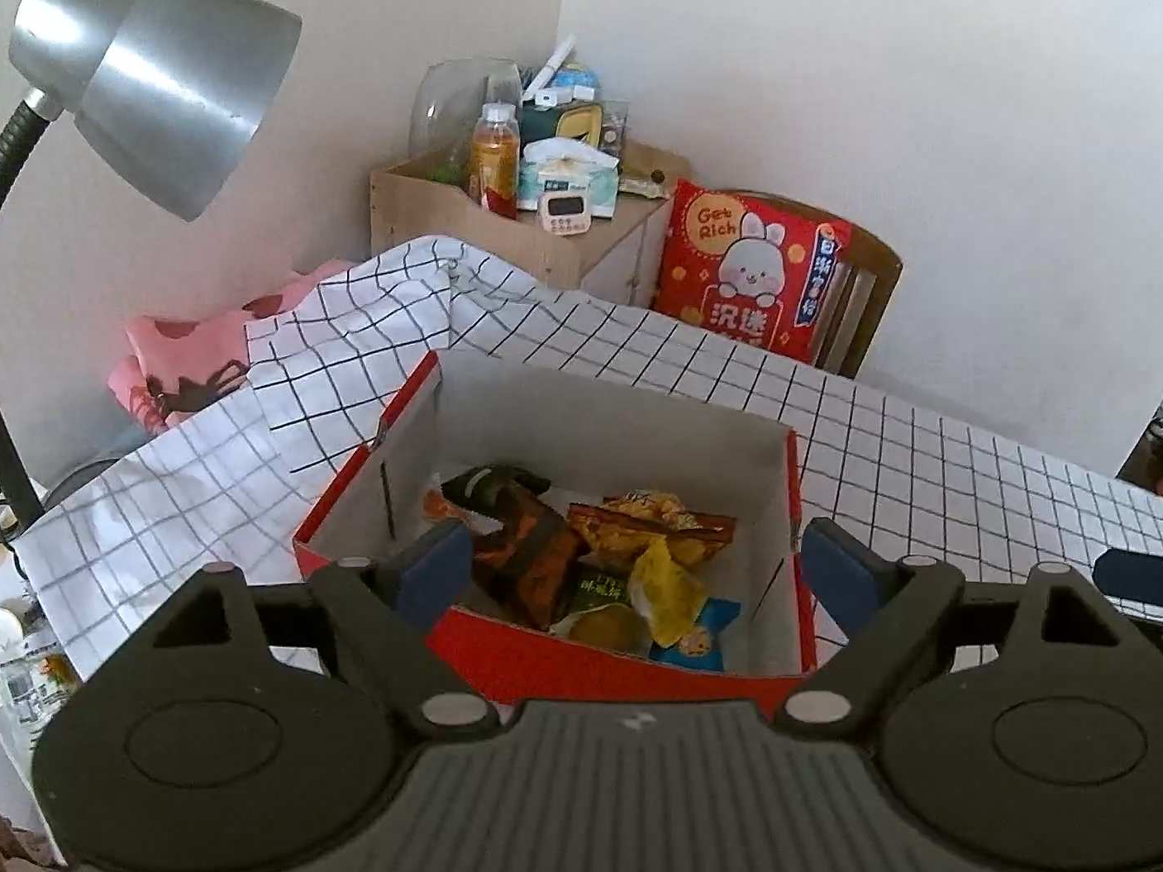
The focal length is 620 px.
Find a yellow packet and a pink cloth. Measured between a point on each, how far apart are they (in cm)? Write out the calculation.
Yellow packet: at (669, 598), depth ≈ 36.1 cm
Pink cloth: at (182, 367), depth ≈ 50.2 cm
Offset across the image ≈ 50.2 cm
Depth offset = 50.2 - 36.1 = 14.1 cm
Total distance = √(offset across the image² + depth offset²) = √(50.2² + 14.1²) = 52.1 cm
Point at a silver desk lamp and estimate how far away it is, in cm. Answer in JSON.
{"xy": [169, 76], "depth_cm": 20.7}
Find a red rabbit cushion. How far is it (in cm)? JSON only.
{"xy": [747, 269], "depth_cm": 116.3}
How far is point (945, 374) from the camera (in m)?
1.29
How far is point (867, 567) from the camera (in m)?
0.11
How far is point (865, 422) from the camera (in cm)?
65.6
